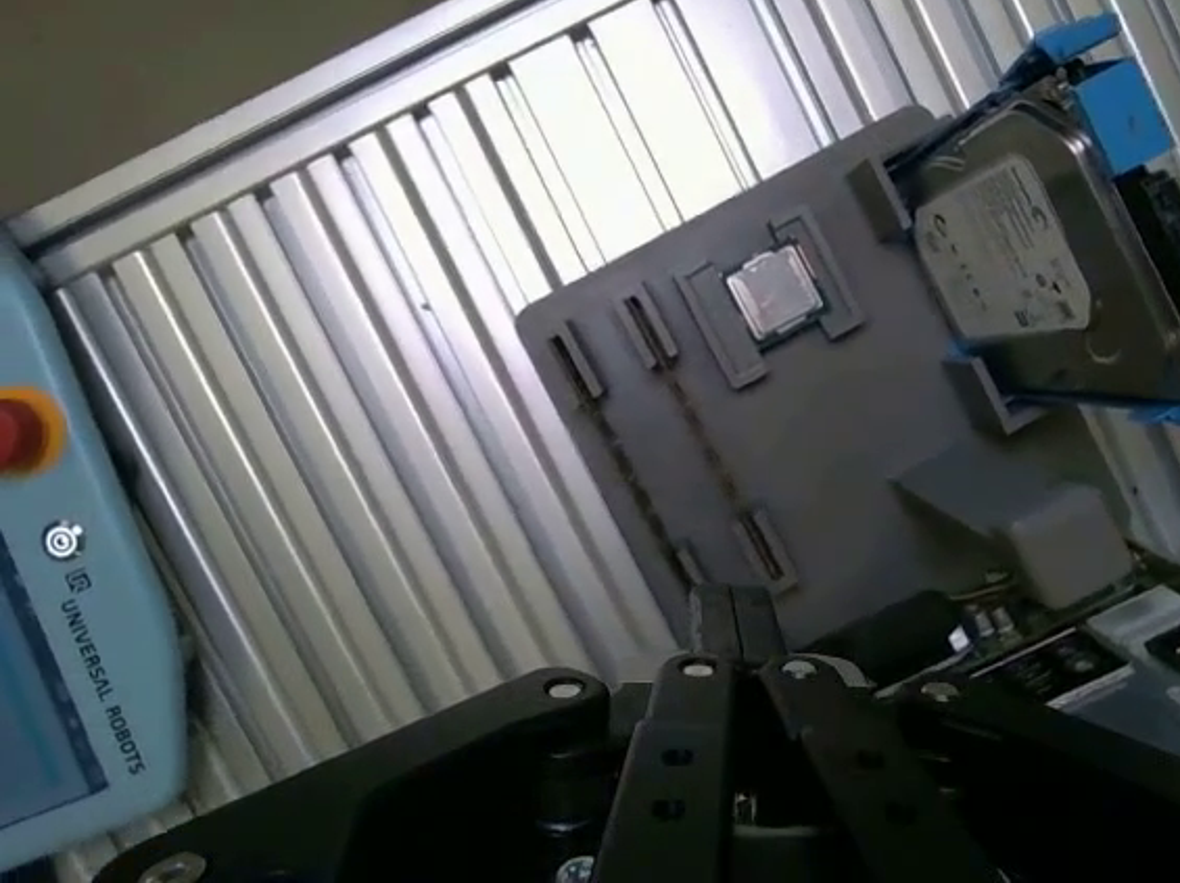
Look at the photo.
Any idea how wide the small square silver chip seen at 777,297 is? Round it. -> approx. 3cm
